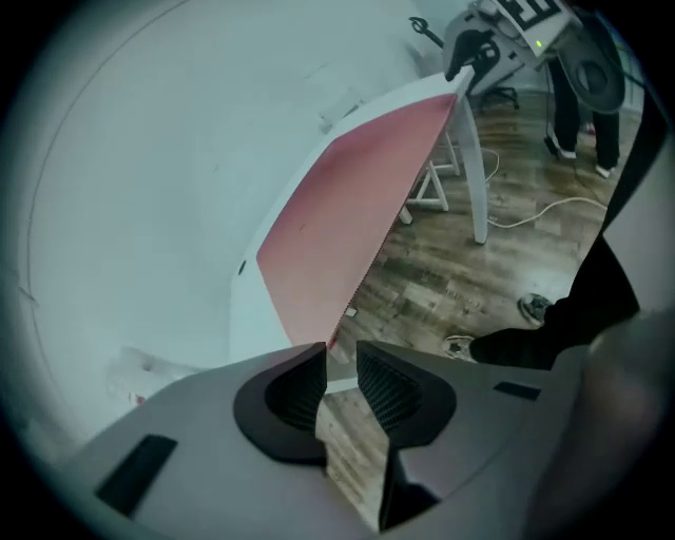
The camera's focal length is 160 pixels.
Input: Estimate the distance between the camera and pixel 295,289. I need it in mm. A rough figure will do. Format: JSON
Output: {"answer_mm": 192}
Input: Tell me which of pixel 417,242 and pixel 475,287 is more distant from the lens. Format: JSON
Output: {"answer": "pixel 417,242"}
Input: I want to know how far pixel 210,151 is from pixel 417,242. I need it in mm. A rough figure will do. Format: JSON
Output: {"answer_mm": 1224}
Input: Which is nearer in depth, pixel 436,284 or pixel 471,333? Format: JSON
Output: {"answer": "pixel 471,333"}
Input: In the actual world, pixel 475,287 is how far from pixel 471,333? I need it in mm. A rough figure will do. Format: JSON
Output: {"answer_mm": 220}
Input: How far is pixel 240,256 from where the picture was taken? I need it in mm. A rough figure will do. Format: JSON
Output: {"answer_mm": 729}
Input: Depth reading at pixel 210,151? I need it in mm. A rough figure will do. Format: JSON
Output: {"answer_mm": 499}
